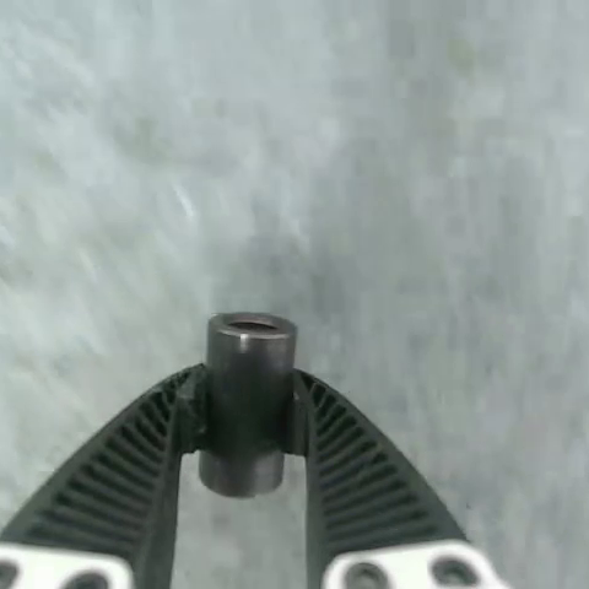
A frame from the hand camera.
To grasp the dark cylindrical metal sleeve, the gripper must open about 1.6 cm.
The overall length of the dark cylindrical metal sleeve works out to 3.7 cm.
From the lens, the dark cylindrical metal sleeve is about 10.7 cm away.
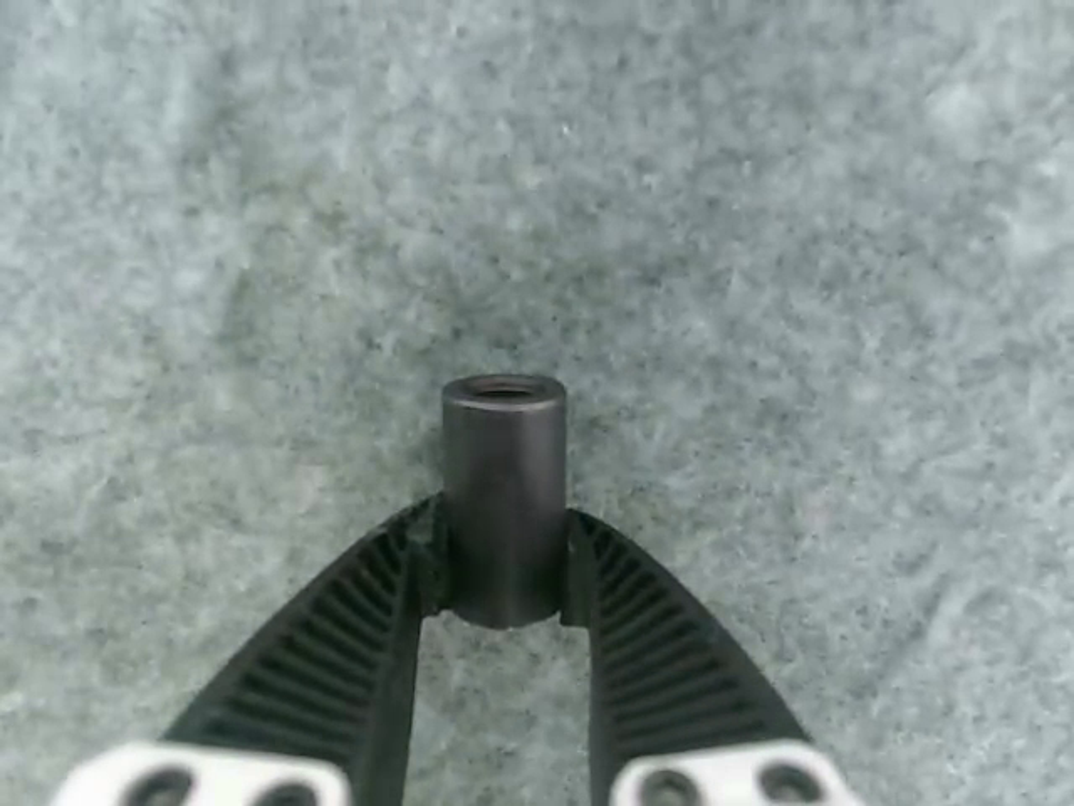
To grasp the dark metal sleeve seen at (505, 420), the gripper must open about 1.8 cm.
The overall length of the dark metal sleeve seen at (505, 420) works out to 3.8 cm.
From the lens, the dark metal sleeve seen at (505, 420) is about 10.7 cm away.
